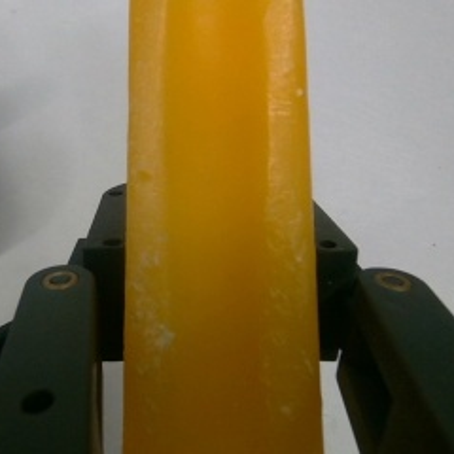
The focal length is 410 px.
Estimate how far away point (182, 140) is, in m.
0.08
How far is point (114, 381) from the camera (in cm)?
17.0
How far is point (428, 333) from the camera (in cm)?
6.4
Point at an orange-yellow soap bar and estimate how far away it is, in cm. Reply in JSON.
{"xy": [222, 392], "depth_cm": 7.0}
